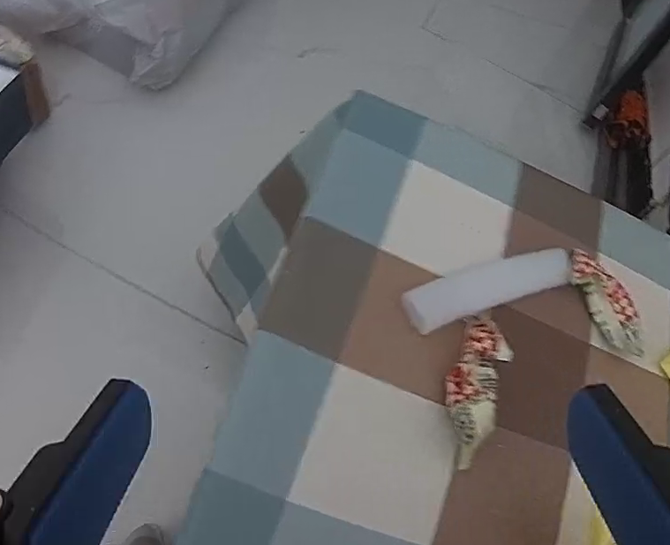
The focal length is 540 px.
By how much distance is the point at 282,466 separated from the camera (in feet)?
0.67

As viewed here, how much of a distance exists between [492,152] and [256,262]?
24.5cm

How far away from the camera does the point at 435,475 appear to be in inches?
8.61

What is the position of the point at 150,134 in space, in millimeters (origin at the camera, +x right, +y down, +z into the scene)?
(-277, -203, 762)

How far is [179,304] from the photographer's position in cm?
66.4

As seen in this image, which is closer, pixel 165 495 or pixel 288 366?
pixel 288 366

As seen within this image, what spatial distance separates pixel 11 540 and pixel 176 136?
0.78m

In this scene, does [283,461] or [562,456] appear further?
[562,456]

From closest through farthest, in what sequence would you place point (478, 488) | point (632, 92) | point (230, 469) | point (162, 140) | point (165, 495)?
1. point (230, 469)
2. point (478, 488)
3. point (165, 495)
4. point (162, 140)
5. point (632, 92)

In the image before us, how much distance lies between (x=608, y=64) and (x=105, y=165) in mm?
1170

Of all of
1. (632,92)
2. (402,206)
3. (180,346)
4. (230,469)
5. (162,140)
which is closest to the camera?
(230,469)

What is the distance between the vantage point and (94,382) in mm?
591

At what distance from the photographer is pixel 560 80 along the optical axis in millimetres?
1110

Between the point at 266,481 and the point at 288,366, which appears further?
the point at 288,366

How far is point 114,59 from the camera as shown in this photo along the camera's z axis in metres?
0.76

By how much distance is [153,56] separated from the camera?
2.367ft

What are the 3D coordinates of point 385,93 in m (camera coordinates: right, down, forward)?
(0.089, -0.319, 0.930)

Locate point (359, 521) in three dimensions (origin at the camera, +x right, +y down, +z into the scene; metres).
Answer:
(0.009, 0.100, 0.203)

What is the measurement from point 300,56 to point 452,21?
411mm

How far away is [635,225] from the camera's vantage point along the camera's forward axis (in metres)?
0.32

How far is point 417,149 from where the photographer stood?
0.972ft

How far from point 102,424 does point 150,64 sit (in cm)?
75.2

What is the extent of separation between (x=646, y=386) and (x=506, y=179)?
146 mm
